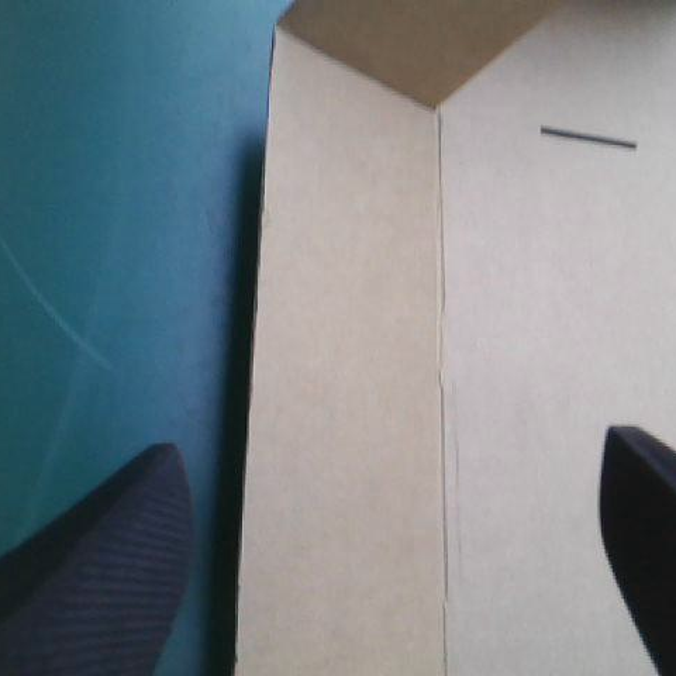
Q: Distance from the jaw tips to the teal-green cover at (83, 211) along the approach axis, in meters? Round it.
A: ~0.18 meters
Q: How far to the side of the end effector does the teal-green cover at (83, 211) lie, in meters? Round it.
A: Left 0.12 meters
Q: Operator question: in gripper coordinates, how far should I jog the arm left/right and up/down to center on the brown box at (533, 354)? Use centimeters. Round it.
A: Right 7 centimeters; down 7 centimeters
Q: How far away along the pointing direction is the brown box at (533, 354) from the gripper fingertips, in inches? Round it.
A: ~8 inches
